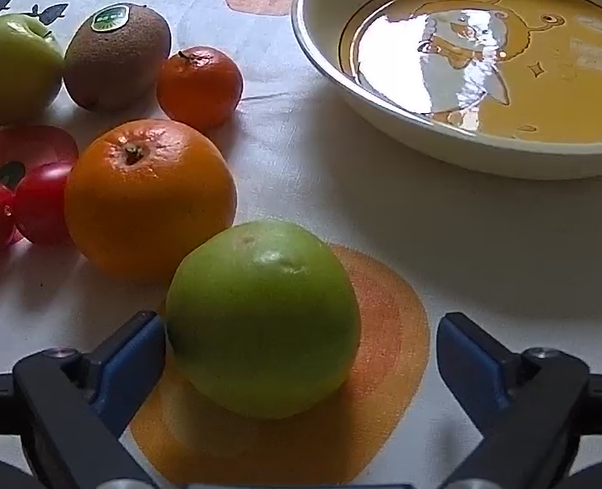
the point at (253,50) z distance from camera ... 28.7 centimetres
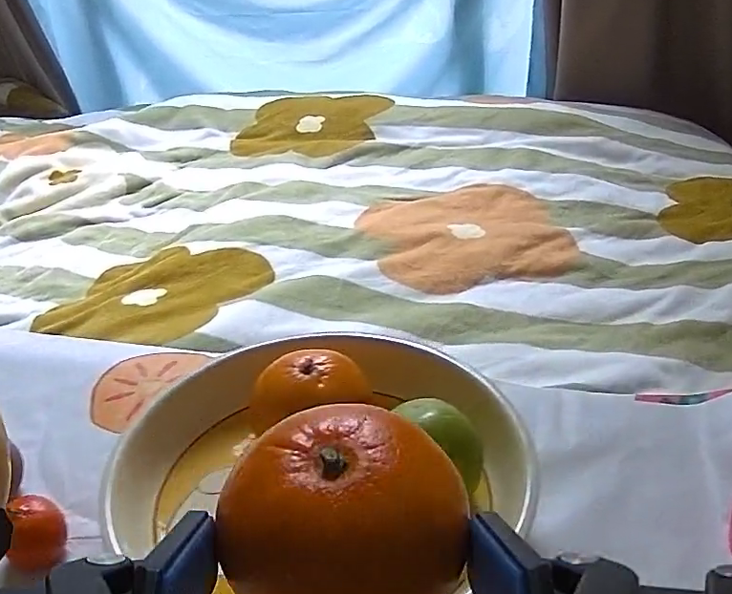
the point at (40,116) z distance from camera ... 166.2 centimetres
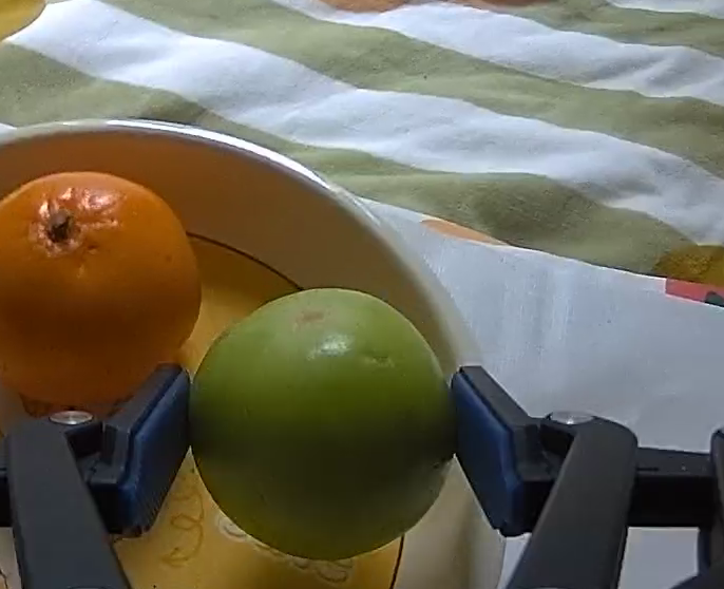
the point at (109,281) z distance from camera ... 17.0 centimetres
